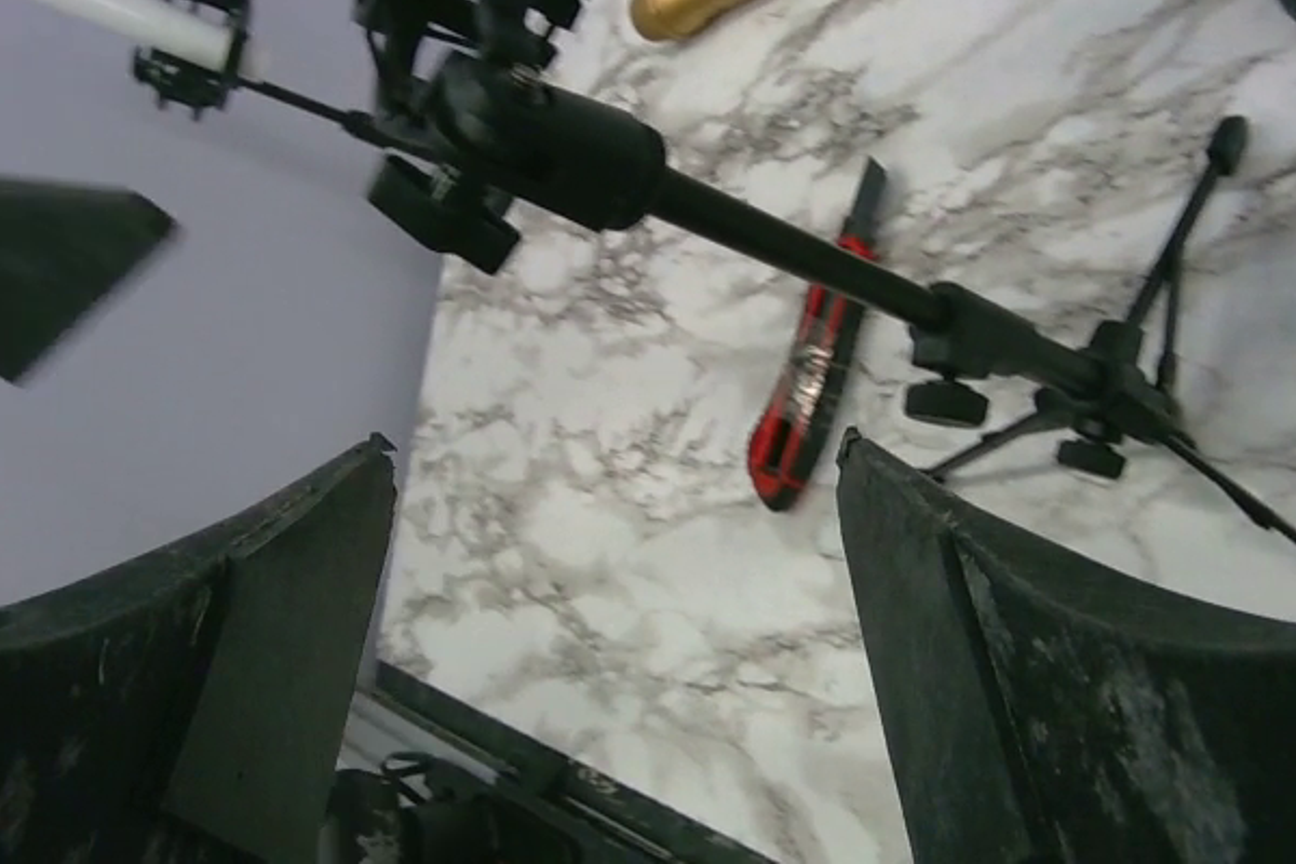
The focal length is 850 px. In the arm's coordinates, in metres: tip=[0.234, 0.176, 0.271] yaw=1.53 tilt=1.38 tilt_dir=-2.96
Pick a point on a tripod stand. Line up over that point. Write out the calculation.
Tripod stand: at (1033, 368)
Where the gripper would land: (1183, 584)
Error right in the image ≈ 0.013 m, after correcting for the viewing angle (in raw pixels, the point is left of the landing spot)
Error up in the image ≈ 0.050 m
Image right, in the arm's axes = (cos(yaw), sin(yaw)) = (cos(1.53), sin(1.53)) = (0.041, 0.999)
Image up, in the arm's axes = (-sin(yaw), cos(yaw)) = (-0.999, 0.041)
Move = error right × image right + error up × image up = 0.013 × (0.041, 0.999) + 0.050 × (-0.999, 0.041) = (-0.049, 0.015) m
Target = tip + move = (0.234, 0.176) + (-0.049, 0.015) = (0.185, 0.191) m
Distance to move = √((-0.049)² + 0.015²) = 0.051 m
Already lined up (within 0.02 m)? 0.051 ≥ 0.02, so no
